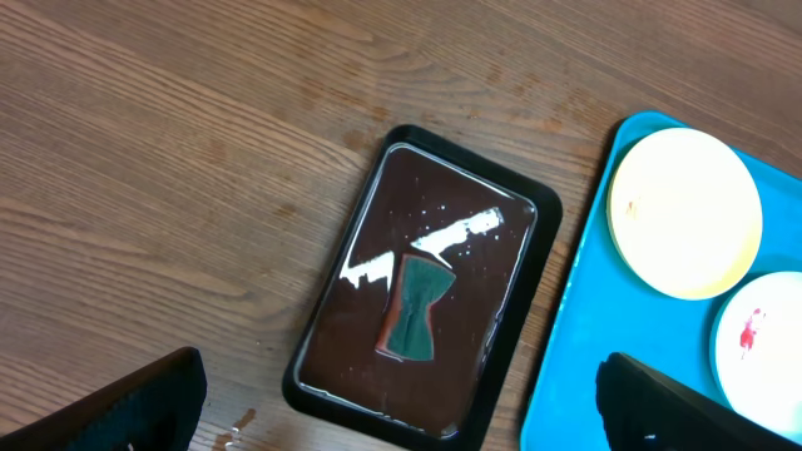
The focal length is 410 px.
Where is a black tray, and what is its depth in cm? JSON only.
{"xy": [318, 405], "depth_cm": 37.2}
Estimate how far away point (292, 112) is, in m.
0.398
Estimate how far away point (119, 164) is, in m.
0.367
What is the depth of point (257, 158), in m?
0.388
